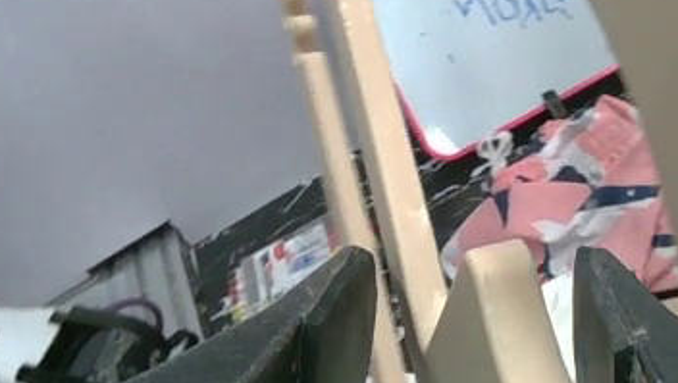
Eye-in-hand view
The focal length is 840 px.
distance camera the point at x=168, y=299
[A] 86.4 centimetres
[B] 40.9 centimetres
[A] 86.4 centimetres
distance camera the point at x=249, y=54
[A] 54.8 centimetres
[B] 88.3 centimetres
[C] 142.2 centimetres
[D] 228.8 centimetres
[B] 88.3 centimetres
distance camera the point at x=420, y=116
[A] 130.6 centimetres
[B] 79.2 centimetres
[B] 79.2 centimetres
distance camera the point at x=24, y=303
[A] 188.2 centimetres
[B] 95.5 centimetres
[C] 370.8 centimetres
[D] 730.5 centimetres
[B] 95.5 centimetres
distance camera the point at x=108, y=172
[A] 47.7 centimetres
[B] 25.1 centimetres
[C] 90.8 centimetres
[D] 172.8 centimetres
[C] 90.8 centimetres
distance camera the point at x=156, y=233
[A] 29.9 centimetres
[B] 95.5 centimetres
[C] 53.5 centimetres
[B] 95.5 centimetres
